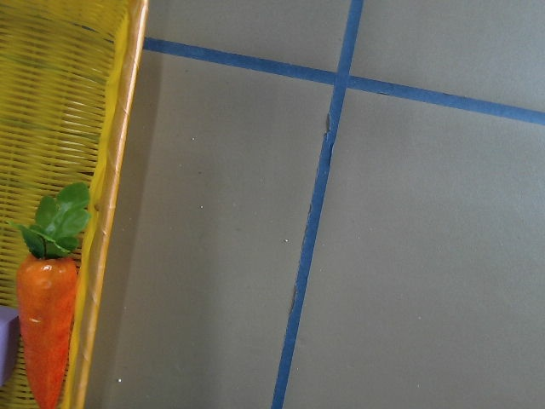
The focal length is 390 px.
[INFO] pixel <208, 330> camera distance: 0.347 metres
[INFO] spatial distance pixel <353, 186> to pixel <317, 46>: 0.119 metres
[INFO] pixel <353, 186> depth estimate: 0.336 metres
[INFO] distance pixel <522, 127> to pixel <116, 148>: 0.325 metres
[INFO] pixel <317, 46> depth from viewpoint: 0.323 metres
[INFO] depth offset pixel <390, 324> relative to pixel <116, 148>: 0.084 metres
